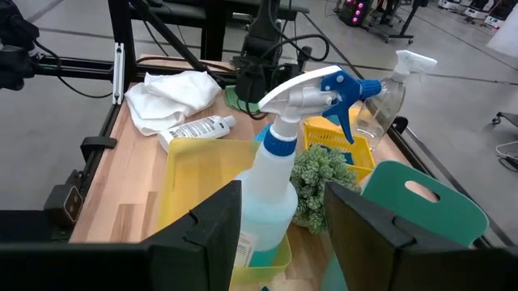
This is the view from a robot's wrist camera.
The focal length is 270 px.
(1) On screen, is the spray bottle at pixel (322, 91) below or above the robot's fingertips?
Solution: above
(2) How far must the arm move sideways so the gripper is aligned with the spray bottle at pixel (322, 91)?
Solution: 44 mm to the right
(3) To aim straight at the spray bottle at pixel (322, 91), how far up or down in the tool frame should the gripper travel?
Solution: 20 mm up
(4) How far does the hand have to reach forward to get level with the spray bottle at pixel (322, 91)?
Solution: 137 mm
